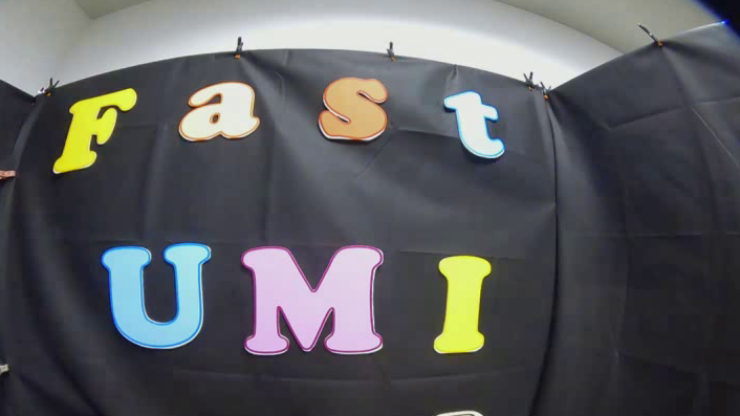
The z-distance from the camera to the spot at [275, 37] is 103.2 cm.
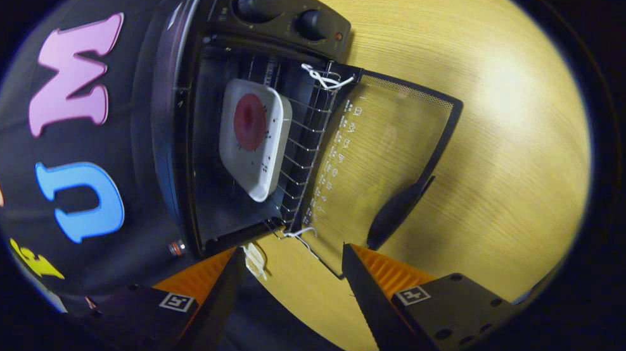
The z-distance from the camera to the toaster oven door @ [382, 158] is 22.0 cm.
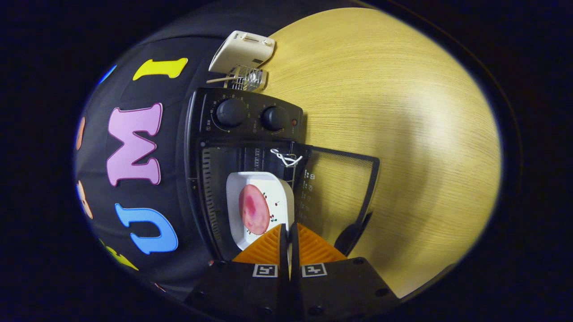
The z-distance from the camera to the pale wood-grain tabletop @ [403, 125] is 13.7 cm.
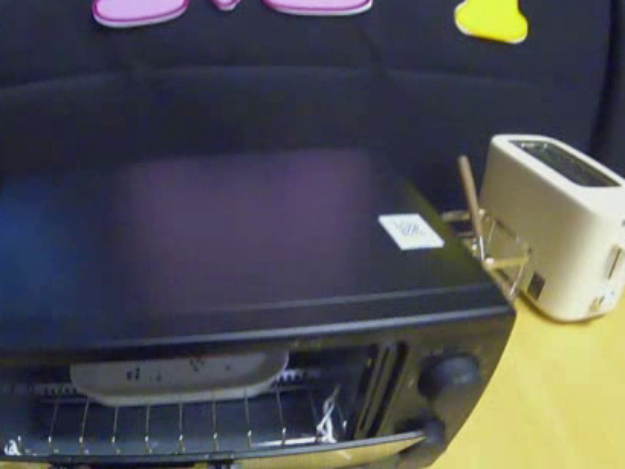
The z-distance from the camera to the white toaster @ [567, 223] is 46.2 cm.
